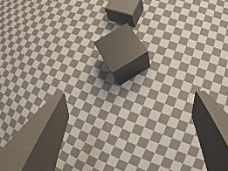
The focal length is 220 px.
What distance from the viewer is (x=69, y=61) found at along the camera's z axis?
357 millimetres

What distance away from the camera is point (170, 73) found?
0.314 meters

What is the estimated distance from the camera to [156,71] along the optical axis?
0.321m

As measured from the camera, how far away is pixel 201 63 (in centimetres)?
30.8

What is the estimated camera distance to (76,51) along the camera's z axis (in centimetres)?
36.0

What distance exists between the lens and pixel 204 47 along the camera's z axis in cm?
31.4

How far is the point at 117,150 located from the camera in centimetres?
29.9
